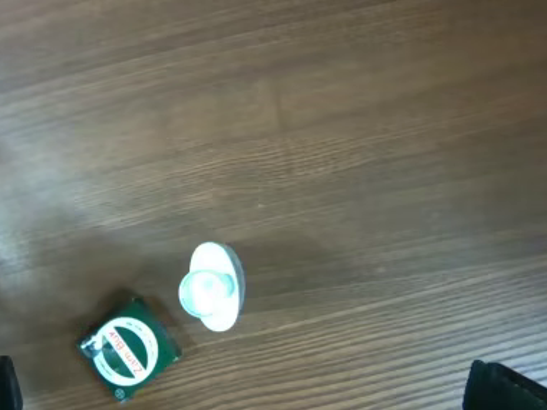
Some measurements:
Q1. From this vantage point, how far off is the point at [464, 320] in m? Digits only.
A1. 0.407

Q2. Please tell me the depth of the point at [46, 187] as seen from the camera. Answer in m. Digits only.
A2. 0.421

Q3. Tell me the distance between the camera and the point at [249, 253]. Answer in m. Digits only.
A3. 0.414

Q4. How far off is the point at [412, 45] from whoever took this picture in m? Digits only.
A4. 0.429

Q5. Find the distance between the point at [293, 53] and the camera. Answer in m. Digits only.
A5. 0.430

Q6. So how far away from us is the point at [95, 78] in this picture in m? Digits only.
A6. 0.430

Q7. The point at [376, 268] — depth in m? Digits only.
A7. 0.411

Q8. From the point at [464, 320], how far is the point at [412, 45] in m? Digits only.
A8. 0.249

